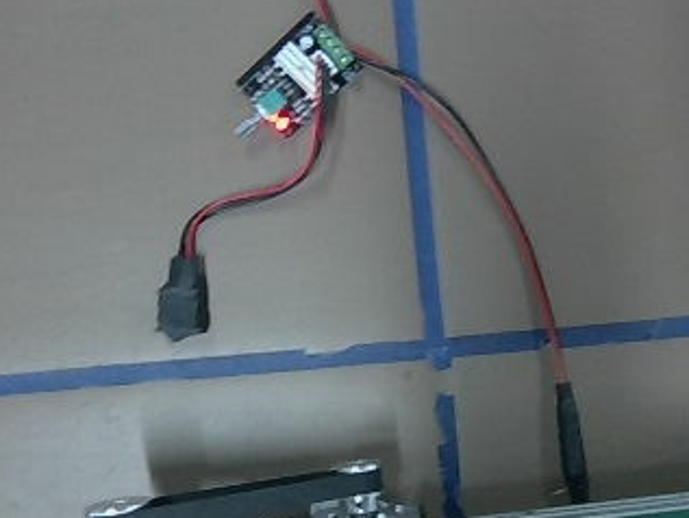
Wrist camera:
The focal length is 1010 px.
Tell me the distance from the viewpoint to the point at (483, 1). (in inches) It's about 19.8 inches away.
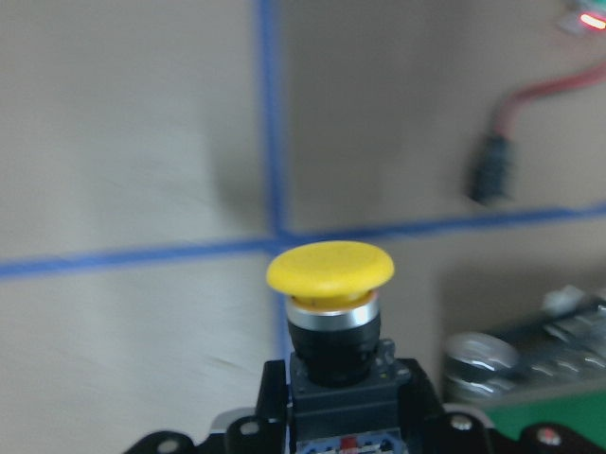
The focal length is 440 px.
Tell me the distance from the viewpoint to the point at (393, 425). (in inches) It's about 5.1 inches away.
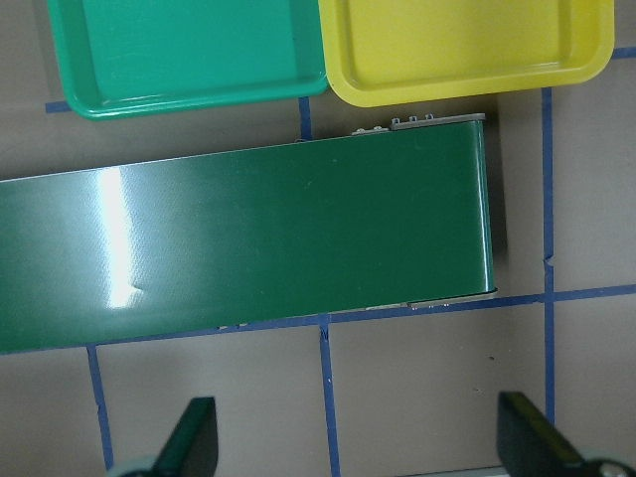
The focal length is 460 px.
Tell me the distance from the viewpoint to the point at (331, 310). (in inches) It's about 16.0 inches away.
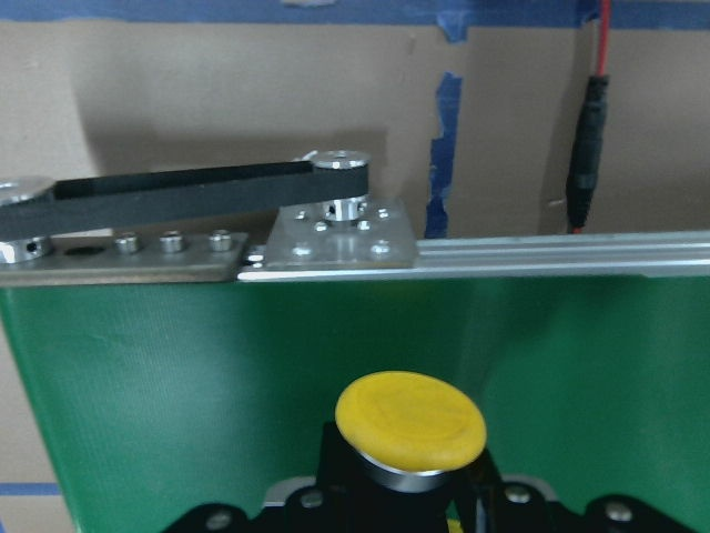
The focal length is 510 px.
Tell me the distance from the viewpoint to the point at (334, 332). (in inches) It's about 6.4 inches away.
